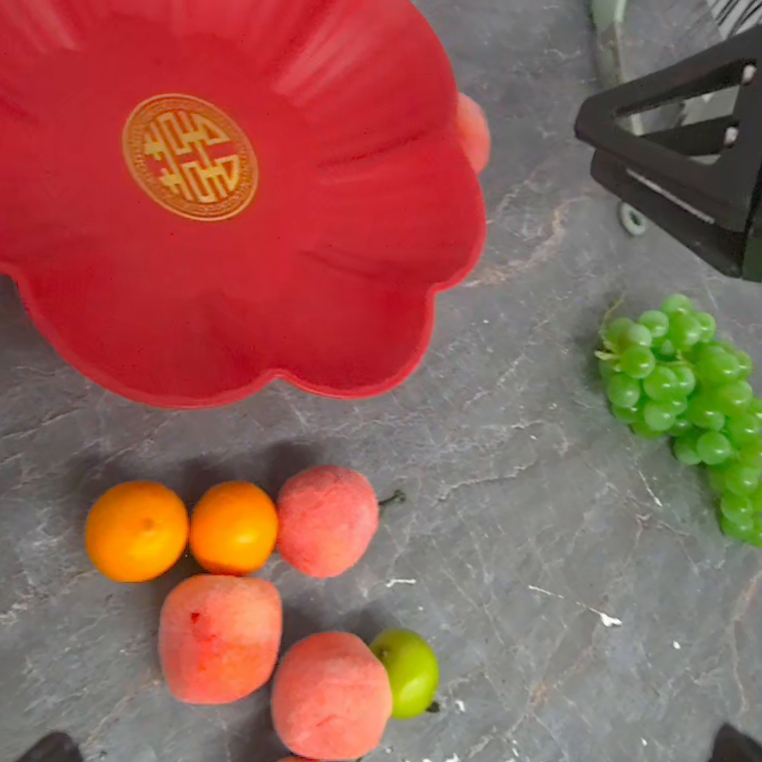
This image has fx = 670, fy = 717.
The physical width of the pink-orange peach at <222, 616> comes out to 40 millimetres.
In the depth comparison of the pink-orange peach at <222, 616> and the gold emblem, the closer one is the pink-orange peach.
